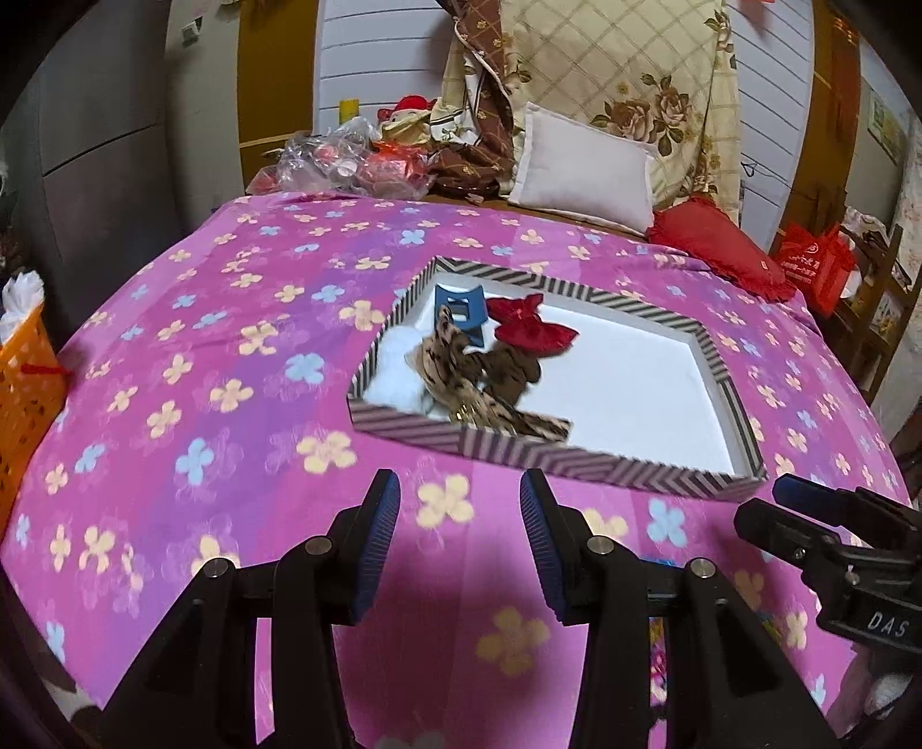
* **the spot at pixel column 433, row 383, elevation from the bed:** 0.03 metres
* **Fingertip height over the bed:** 0.09 metres
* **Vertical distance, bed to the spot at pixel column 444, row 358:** 0.05 metres
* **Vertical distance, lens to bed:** 0.20 metres
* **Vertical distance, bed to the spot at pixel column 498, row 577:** 0.00 metres
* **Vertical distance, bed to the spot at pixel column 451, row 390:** 0.03 metres
